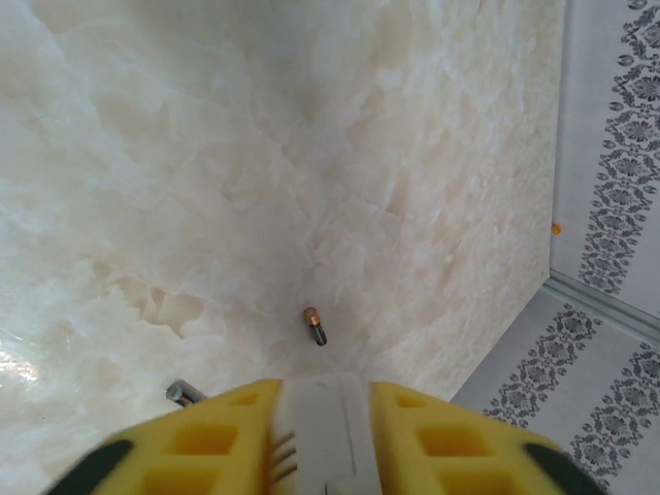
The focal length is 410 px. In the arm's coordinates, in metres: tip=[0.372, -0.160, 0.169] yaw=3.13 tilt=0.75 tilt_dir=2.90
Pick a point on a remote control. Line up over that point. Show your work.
Remote control: at (323, 438)
Where the gripper would land: (105, 184)
Gap right in the picture ≈ -0.013 m, after correcting for the viewing angle (in raw pixels, the point is right of the landing spot)
Gap up in the picture ≈ 0.017 m, after correcting for the viewing angle (in raw pixels, the point is below the landing spot)
Picture right, in the arm's axes = (cos(yaw), sin(yaw)) = (cos(3.13), sin(3.13)) = (-1.000, 0.012)
Picture up, in the arm's axes = (-sin(yaw), cos(yaw)) = (-0.012, -1.000)
Move = gap right × picture right + gap up × picture up = -0.013 × (-1.000, 0.012) + 0.017 × (-0.012, -1.000) = (0.013, -0.017) m
Target = tip + move = (0.372, -0.160) + (0.013, -0.017) = (0.385, -0.177) m
Distance to move = √(0.013² + (-0.017)²) = 0.021 m
Already lined up (within 0.02 m)? 0.021 ≥ 0.02, so no
